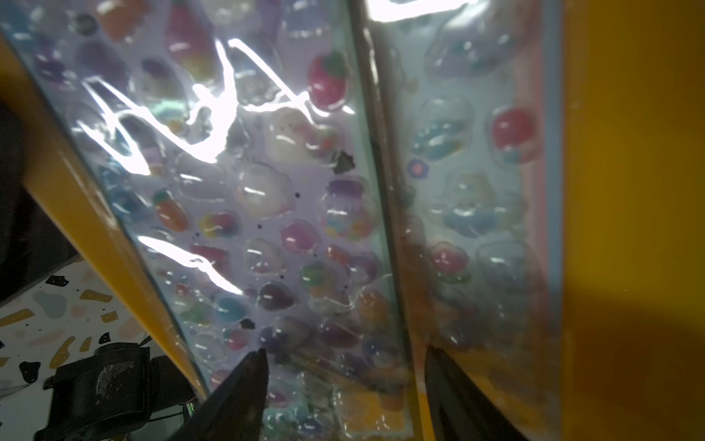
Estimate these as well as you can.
dist the point at (305, 244) to the purple sheet @ (264, 191)? A rough figure will do. Reply in plain English.

About 2 centimetres, straight-line.

How far off is the purple sheet @ (264, 191) from whoever took this picture? A rough figure will do. Reply in plain English.

It's roughly 7 centimetres from the lens.

i need the depth for the point at (88, 113)
A rough figure will do. Reply in plain English.

Approximately 6 centimetres.

please estimate depth for the point at (205, 347)
A rough figure will do. Reply in plain English.

Depth: 10 centimetres.

Judge whether the point at (272, 257) lies more than 4.4 centimetres away from the camera. Reply YES or NO.

YES.

